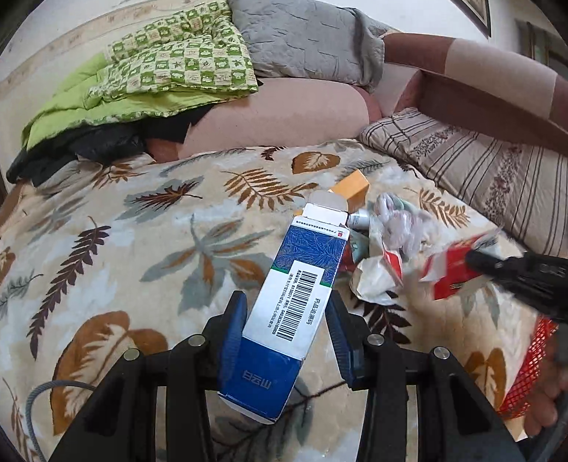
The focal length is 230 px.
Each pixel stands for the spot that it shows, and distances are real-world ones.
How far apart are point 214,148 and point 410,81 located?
30.07 inches

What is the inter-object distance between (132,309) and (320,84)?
795 millimetres

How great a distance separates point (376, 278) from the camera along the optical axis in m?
0.199

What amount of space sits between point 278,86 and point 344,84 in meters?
0.302

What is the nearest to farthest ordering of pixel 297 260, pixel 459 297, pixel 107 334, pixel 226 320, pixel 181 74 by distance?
pixel 226 320 → pixel 297 260 → pixel 107 334 → pixel 459 297 → pixel 181 74

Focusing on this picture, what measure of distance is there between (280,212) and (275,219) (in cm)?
1.8

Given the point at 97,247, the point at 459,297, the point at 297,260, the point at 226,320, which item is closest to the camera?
the point at 226,320

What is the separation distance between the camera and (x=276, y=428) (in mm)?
115

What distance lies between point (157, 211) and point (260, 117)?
1.311ft

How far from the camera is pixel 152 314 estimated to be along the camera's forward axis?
182 mm

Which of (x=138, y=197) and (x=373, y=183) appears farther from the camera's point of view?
(x=373, y=183)

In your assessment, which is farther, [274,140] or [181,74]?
[274,140]

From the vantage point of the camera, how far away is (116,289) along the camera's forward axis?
0.194 m

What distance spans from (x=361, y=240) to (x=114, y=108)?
1.984 feet

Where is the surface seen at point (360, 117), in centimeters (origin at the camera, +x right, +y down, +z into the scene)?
(25.9, -39.1, 67.7)

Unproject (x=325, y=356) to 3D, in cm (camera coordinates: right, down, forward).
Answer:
(3.5, 10.4, 16.7)

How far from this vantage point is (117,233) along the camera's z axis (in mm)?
265

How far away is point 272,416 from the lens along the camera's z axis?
8.0 cm

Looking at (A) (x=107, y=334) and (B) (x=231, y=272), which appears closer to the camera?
(A) (x=107, y=334)

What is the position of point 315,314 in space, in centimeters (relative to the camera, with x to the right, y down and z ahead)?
(1.5, 4.0, 10.4)

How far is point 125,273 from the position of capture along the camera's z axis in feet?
0.704

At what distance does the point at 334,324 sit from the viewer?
0.316 ft

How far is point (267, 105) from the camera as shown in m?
0.568
